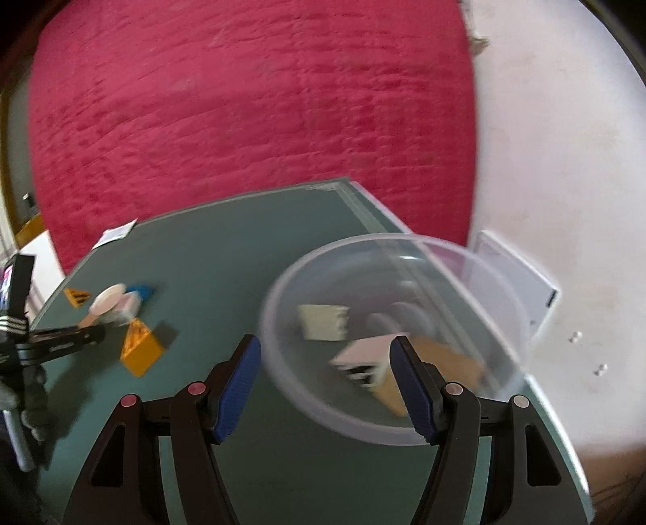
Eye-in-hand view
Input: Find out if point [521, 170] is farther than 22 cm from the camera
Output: yes
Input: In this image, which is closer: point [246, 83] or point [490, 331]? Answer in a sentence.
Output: Of point [246, 83] and point [490, 331], the camera is closer to point [490, 331].
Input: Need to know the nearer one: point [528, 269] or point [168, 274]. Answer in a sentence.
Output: Between point [528, 269] and point [168, 274], the one that comes first in depth is point [168, 274].
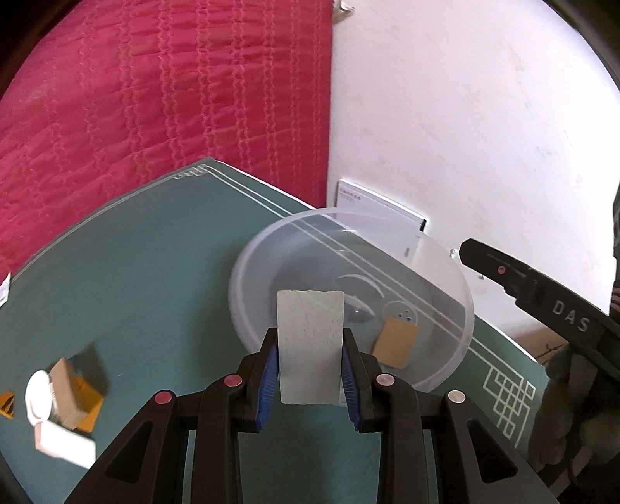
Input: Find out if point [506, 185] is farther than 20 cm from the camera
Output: yes
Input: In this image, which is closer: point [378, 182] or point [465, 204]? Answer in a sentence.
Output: Of point [378, 182] and point [465, 204], the camera is closer to point [465, 204].
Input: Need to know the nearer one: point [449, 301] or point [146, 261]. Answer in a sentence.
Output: Between point [449, 301] and point [146, 261], the one that comes first in depth is point [449, 301].
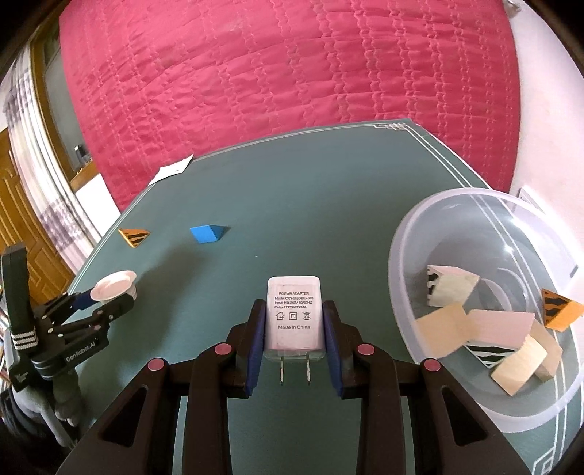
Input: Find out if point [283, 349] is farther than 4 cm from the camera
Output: yes
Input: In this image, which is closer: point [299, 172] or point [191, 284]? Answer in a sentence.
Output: Of point [299, 172] and point [191, 284], the camera is closer to point [191, 284].
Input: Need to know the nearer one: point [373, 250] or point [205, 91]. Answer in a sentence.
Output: Between point [373, 250] and point [205, 91], the one that comes first in depth is point [373, 250].
